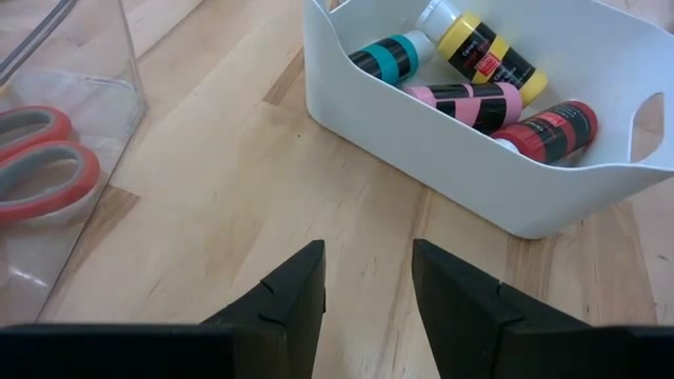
| direct distance the white bin at <442, 158>–the spot at pixel <32, 18> | 0.297m |
| camera-to-white bin at <442, 158> distance | 0.182m |
| distance camera to the spot at pixel <149, 92> | 0.220m |
| camera depth of the spot at pixel <154, 35> | 0.251m |
| viewer distance to the spot at pixel <32, 18> | 0.239m |
